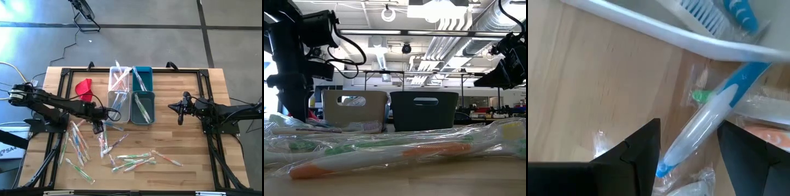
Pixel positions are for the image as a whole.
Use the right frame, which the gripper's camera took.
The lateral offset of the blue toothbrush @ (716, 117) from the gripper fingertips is 14 mm to the right.
